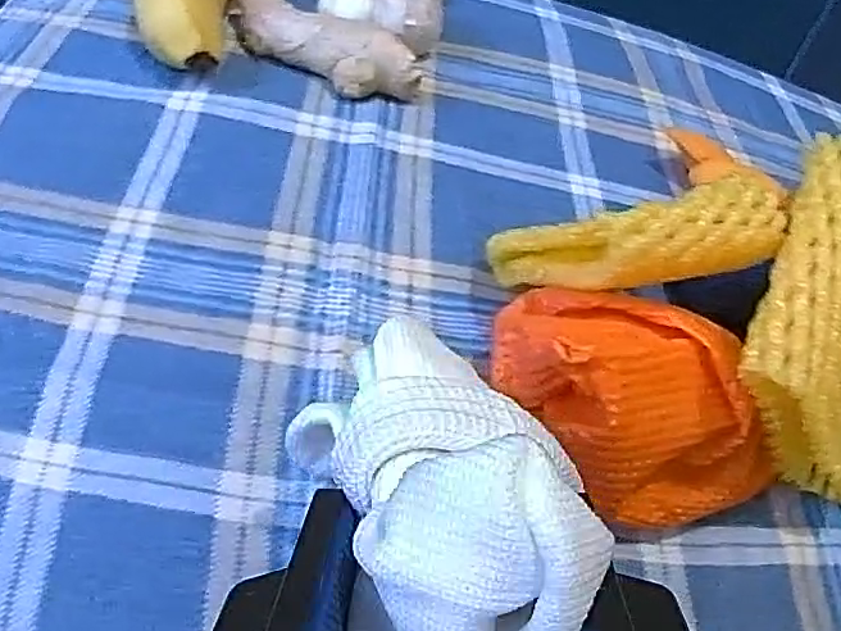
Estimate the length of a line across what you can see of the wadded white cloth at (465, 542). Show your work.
Actual span ≈ 3.0 cm
Endpoints: (358, 562), (596, 518)
Apparent span = √((596 − 358)² + (562 − 518)²) = 242 px
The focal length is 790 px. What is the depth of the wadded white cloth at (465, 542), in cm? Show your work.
Depth = focal length × actual span / apparent span = 790 × 3.0 / 242 = 9.8 cm
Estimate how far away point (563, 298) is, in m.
0.20
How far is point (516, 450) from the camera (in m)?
0.09
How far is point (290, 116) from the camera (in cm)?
28.0
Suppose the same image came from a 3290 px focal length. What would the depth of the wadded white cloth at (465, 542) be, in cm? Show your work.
Depth = focal length × actual span / apparent span = 3290 × 3.0 / 242 = 40.8 cm
